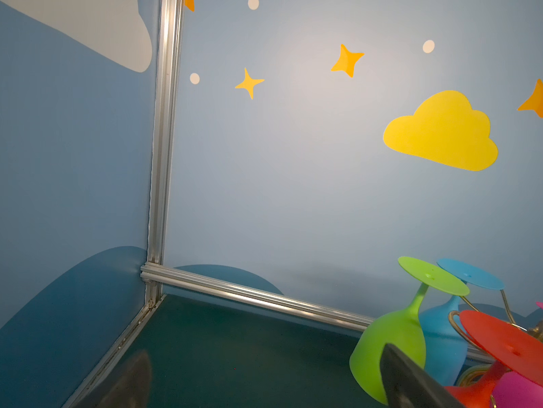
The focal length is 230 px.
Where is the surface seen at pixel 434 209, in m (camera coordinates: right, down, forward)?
(0.386, 0.016, 0.558)

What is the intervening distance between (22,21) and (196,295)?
537 mm

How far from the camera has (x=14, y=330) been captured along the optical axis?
283 millimetres

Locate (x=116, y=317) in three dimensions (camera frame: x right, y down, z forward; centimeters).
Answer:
(-35.3, 24.0, 48.7)

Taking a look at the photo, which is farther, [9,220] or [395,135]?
[395,135]

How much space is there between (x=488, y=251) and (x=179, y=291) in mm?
797

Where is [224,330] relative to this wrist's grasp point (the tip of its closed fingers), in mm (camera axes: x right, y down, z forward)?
(-109, 221, 427)

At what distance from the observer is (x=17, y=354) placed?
28.8 centimetres

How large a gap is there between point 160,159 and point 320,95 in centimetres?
38.3

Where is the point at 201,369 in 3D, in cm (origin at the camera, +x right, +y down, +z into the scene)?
(-13.9, 30.4, 42.0)

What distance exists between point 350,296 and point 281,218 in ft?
0.933

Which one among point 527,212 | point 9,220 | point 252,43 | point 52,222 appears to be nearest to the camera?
point 9,220

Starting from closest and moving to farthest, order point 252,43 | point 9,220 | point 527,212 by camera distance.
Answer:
point 9,220 < point 252,43 < point 527,212

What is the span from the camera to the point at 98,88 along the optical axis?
364mm

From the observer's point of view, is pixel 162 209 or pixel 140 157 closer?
pixel 140 157

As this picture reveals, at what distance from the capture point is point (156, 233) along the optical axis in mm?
576

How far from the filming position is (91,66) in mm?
346

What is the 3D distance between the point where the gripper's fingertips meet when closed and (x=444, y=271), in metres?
0.334

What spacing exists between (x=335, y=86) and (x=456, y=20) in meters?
0.231

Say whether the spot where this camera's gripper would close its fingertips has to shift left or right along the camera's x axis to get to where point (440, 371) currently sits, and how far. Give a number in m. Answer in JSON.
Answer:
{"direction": "right", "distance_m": 0.243}

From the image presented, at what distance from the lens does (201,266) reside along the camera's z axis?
62.0cm

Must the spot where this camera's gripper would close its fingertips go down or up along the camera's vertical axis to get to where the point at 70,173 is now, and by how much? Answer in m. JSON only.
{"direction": "up", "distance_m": 0.102}

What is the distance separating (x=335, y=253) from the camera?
594 mm

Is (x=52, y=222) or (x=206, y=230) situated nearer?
(x=52, y=222)

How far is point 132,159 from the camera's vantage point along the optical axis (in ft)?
1.552

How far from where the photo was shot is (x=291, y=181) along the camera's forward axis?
554mm

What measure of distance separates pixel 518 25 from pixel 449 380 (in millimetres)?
593
